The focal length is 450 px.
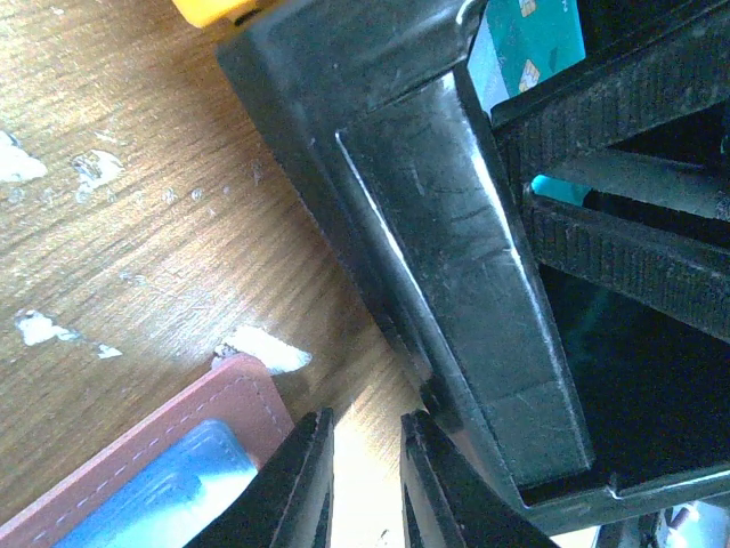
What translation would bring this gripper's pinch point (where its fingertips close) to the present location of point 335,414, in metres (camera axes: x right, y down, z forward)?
(-0.007, -0.002, 0.009)

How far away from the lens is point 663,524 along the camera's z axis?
28.4 centimetres

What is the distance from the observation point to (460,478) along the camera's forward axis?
64 millimetres

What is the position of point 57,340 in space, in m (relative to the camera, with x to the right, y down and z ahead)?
(-0.046, 0.009, 0.066)

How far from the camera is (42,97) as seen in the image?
6.4cm

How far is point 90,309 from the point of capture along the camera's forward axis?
0.226 feet

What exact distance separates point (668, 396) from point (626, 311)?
31 millimetres

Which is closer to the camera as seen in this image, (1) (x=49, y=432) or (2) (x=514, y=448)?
(1) (x=49, y=432)

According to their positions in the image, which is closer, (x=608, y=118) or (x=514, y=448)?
(x=608, y=118)

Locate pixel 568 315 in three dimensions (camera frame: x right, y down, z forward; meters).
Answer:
(0.063, 0.011, 0.137)

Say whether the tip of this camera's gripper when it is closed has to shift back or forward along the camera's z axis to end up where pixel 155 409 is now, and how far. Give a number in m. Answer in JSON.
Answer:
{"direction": "back", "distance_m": 0.019}

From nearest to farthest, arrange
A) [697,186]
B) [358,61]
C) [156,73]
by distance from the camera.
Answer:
1. [358,61]
2. [156,73]
3. [697,186]

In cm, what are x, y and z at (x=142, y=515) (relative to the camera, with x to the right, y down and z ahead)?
(-3.7, 3.9, 7.3)

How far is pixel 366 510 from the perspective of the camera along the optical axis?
11.3 cm

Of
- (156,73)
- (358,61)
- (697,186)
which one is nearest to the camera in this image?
(358,61)

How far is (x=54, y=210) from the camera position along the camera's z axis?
6.5cm

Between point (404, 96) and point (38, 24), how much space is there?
54 millimetres

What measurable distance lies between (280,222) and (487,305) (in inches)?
1.79

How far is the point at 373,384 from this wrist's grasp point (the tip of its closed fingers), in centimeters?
1.9

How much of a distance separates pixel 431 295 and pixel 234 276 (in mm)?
39

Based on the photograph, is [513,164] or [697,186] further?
[697,186]

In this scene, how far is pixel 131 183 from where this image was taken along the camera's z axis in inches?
2.85

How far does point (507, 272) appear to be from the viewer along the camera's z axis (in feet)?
0.226

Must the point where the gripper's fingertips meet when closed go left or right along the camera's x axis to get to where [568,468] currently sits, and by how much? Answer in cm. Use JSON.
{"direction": "right", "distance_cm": 4.2}

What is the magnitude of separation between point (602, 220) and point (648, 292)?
14 mm

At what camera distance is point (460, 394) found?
0.265 ft
